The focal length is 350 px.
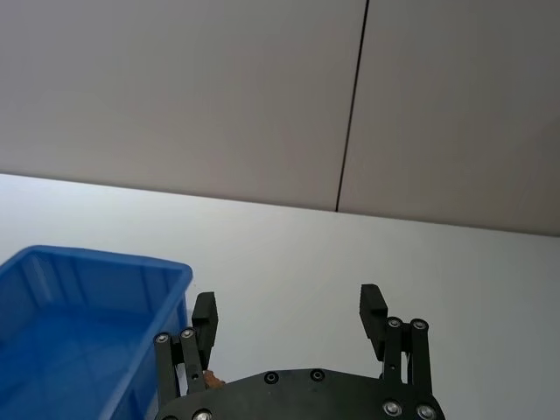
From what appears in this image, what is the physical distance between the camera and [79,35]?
19.91 inches

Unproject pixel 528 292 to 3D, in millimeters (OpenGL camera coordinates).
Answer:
(311, -103, -424)

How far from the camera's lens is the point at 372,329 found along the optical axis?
0.519 ft

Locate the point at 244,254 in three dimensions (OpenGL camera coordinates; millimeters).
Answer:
(-46, -60, -468)

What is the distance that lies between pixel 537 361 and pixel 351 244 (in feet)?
0.797

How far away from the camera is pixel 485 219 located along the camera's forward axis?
542mm

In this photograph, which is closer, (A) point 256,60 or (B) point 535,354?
(B) point 535,354

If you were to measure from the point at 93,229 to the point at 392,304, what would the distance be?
423 millimetres

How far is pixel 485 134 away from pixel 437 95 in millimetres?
89

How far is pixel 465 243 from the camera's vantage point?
0.511m

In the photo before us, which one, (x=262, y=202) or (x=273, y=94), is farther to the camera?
(x=262, y=202)

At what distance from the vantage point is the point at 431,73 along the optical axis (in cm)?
45.6

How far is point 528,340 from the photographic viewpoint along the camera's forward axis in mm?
362

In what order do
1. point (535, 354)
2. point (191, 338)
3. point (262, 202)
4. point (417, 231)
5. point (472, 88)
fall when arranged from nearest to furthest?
point (191, 338), point (535, 354), point (472, 88), point (417, 231), point (262, 202)

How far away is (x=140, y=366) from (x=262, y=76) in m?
0.402

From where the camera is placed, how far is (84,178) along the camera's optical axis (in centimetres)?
62.9

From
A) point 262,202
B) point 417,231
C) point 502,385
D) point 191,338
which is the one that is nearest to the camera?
point 191,338

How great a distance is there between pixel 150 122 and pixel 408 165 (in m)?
0.413

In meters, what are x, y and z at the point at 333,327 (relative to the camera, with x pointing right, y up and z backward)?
(0.059, -0.125, -0.367)

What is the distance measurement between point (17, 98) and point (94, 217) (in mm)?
252

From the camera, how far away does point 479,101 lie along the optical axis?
461 millimetres

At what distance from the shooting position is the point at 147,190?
2.037ft

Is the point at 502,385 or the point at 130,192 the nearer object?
the point at 502,385
